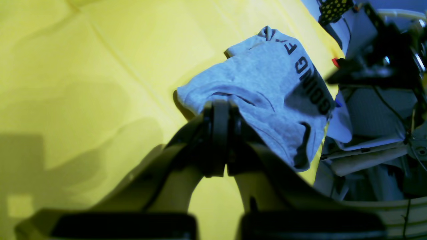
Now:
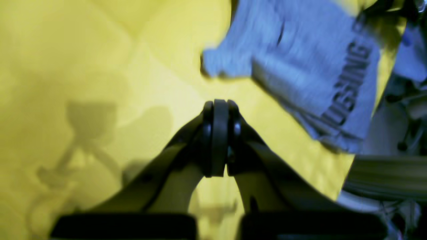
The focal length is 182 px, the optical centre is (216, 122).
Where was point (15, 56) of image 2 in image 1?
out of view
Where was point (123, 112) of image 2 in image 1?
[15, 90]
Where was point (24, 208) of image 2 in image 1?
out of view
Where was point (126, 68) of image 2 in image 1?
[45, 34]
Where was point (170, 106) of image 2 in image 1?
[101, 100]
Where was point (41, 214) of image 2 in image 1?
out of view
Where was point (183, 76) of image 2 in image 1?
[130, 69]
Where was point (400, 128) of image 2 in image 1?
[327, 184]
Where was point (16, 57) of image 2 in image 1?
out of view
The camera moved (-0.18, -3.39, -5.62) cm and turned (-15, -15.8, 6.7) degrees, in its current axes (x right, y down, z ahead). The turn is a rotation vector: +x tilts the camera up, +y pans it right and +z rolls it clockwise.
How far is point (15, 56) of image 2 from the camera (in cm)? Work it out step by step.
In image 1: out of view, so can't triangulate
Depth by eye ≈ 18.3 cm
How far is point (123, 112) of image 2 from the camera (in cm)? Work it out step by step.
In image 1: (15, 90)
Lens distortion: too large to triangulate
Depth by eye ≈ 21.1 cm
